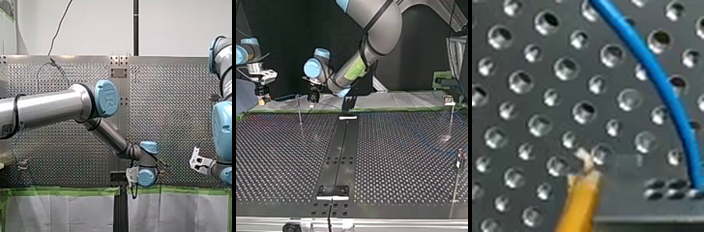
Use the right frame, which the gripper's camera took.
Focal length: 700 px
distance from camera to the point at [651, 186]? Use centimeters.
It's 12.2 cm away.
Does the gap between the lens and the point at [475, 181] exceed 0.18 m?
Yes
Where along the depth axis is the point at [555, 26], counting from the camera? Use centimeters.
The camera is 28.5 cm from the point at [555, 26].
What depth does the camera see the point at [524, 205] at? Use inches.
Close to 12.5 in.
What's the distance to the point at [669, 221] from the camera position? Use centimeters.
Looks like 11.1 cm.
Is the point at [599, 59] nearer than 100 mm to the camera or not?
No
